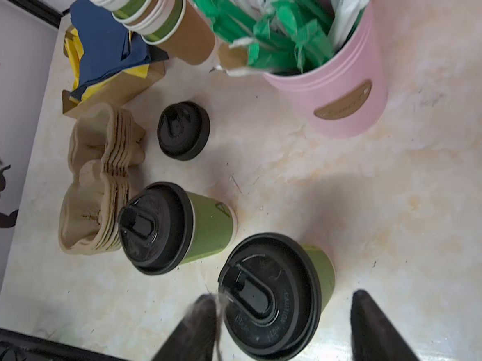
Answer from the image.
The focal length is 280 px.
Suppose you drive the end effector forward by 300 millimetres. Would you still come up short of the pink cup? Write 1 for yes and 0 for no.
0
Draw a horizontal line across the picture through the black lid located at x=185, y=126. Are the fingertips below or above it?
Below
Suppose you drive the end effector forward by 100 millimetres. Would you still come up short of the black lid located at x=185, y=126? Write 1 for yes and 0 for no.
1
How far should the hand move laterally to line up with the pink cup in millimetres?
Right 51 millimetres
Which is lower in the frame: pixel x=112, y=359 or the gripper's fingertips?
Pixel x=112, y=359
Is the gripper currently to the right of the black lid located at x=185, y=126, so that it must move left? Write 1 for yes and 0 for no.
1
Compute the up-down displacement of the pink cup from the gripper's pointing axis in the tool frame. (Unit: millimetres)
Up 20 millimetres
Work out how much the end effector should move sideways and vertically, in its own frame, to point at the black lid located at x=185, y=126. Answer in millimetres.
Left 141 millimetres, then down 72 millimetres
